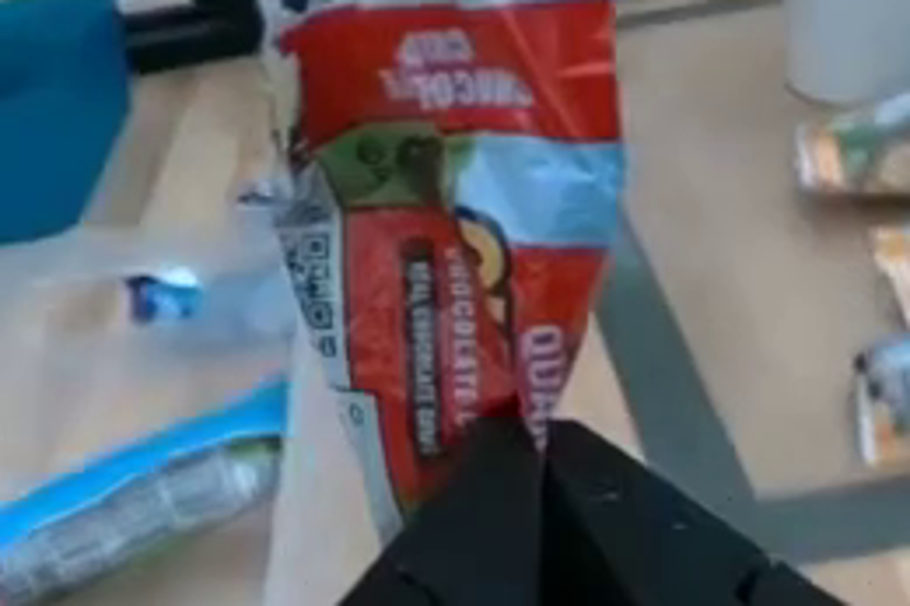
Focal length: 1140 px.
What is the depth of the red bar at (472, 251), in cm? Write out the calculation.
Actual size: about 2.9 cm
Endpoints: (280, 249), (606, 253)
Size in the image = sqrt((606 - 280)^2 + (253 - 249)^2) = 326 px
Depth = focal length * actual size / size in the image = 1140 * 2.9 / 326 = 10.1 cm
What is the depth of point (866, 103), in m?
0.481
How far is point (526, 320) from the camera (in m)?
0.101
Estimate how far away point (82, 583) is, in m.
0.300
